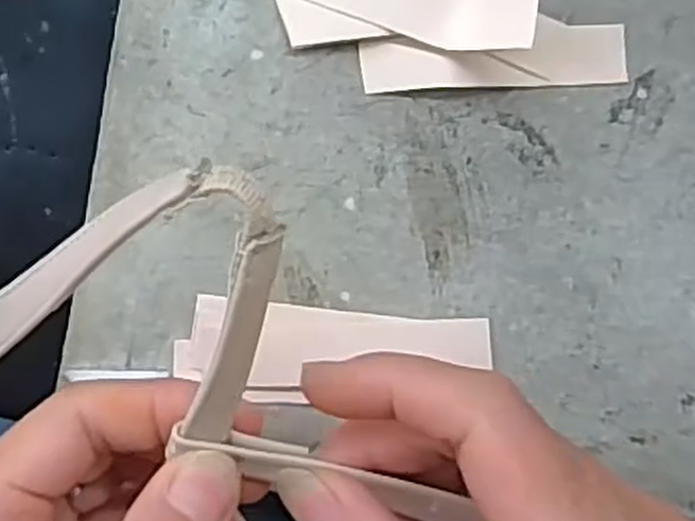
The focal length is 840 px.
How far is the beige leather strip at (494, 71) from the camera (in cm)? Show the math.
Opposite edges: (358, 59), (626, 49)
True span: about 8.1 cm
Apparent span = sqrt((626 - 358)^2 + (59 - 49)^2) = 268 px
Depth = focal length * true span / apparent span = 840 * 8.1 / 268 = 25.4 cm
